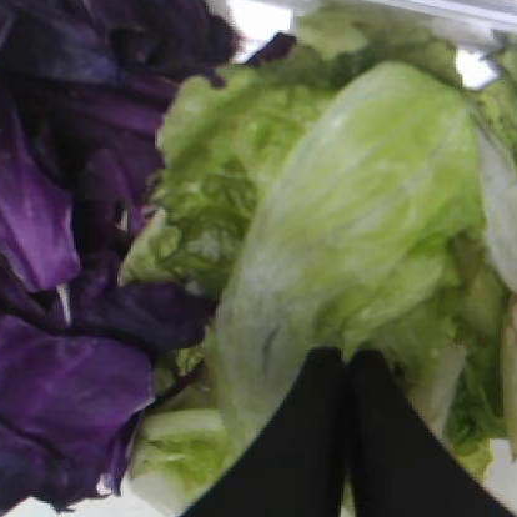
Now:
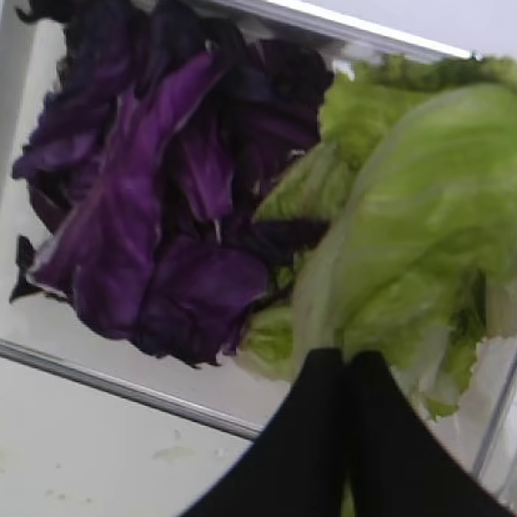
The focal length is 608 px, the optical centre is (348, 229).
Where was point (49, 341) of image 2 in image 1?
out of view
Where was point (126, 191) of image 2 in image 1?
out of view
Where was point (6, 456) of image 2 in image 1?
out of view
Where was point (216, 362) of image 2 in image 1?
[100, 495]
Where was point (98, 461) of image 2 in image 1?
out of view
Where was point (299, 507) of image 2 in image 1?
on the gripper
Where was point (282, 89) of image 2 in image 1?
[136, 54]
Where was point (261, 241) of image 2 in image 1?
[138, 315]
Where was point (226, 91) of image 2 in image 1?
[31, 70]
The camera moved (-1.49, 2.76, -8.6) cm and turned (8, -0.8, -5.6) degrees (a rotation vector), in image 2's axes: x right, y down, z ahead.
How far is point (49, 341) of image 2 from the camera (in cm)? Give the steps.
Match in image 1: out of view, so can't triangulate
Depth by eye: about 25.4 cm
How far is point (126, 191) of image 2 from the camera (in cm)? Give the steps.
Match in image 1: out of view, so can't triangulate
Depth by eye: about 20.4 cm
